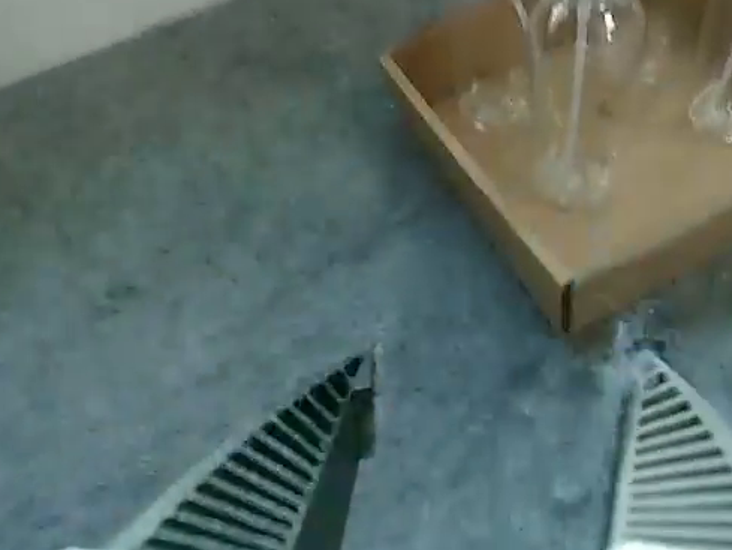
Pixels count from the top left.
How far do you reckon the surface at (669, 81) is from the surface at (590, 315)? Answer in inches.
~5.3 in

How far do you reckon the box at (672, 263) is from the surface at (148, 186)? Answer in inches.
~10.0 in

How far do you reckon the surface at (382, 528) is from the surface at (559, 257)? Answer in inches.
~5.0 in

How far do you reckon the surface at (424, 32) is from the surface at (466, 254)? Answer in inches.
~4.2 in

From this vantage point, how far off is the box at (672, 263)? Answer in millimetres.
~244 mm

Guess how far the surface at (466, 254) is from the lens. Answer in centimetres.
~28.9 cm

